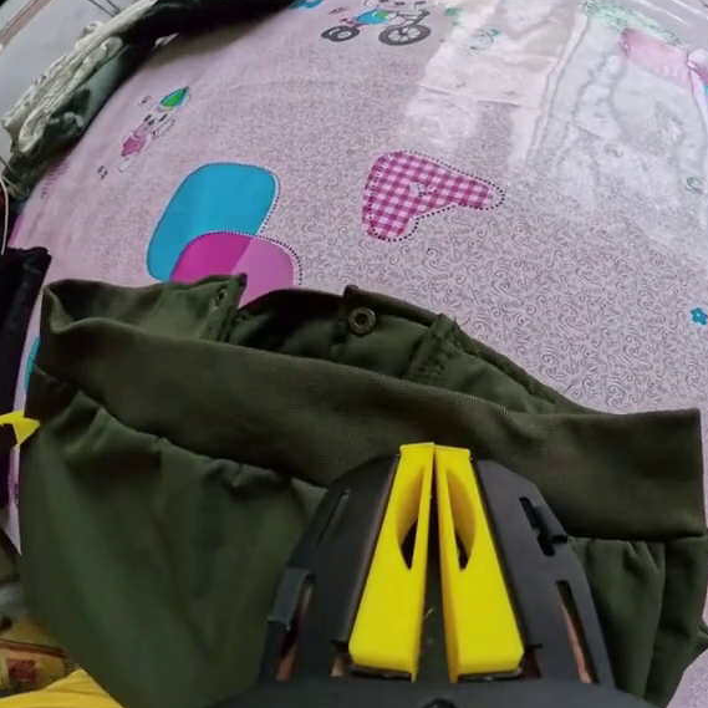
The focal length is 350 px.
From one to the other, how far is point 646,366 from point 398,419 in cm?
17.9

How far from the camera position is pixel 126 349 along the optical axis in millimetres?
207

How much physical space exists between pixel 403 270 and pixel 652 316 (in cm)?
18.2

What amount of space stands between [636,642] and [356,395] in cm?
19.8

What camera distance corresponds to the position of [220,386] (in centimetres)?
17.8

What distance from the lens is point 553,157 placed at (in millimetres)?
237

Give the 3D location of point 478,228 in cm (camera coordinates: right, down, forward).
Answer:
(8.4, -9.4, 23.8)

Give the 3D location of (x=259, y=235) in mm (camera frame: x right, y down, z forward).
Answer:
(-80, -100, 291)

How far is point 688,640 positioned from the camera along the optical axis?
0.083 m

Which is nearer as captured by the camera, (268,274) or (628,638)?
(628,638)

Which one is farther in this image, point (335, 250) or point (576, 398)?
point (335, 250)

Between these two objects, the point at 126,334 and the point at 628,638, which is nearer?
the point at 628,638

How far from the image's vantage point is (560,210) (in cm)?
22.5

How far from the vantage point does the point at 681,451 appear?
0.122m

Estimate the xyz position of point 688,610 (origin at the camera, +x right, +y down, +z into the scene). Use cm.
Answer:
(17.7, 12.8, 9.0)

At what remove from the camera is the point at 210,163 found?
33.5 cm

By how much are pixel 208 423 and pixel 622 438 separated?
21.8 cm

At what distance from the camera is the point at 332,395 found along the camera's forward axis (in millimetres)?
165

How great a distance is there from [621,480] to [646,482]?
1.5 centimetres

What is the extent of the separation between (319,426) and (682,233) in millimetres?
307

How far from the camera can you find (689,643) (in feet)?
0.268
